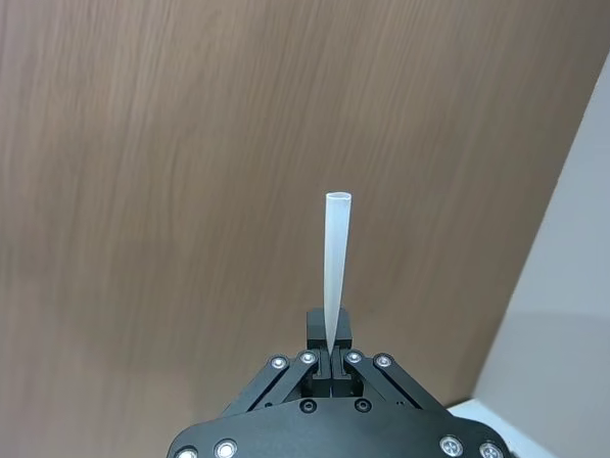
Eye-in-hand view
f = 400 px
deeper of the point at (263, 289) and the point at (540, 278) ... the point at (540, 278)
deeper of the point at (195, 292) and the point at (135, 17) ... the point at (195, 292)
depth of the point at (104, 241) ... 0.268 m
